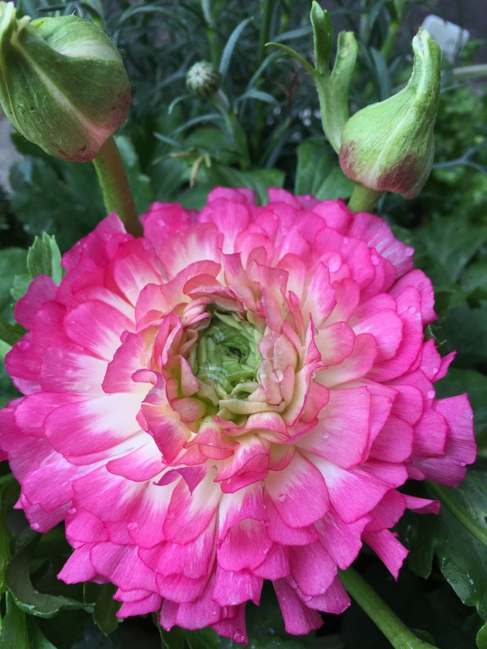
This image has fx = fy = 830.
From where the camera stands, is the ruffled pink petal at <298, 492> or the green stem at <116, 186> closer?
=> ruffled pink petal
How wide is the green flower center from the gripper's point of view? I need it in metres.
=> 0.017
How long is the flower bud at <397, 130> from one end to the other? I need it in metres.
=> 0.031
What depth would a depth sensor at the camera report for the green flower center? I need it in metres.
=> 0.174
Edge to edge, how wide is the flower bud at <397, 130>? I need it in metres.
=> 0.016
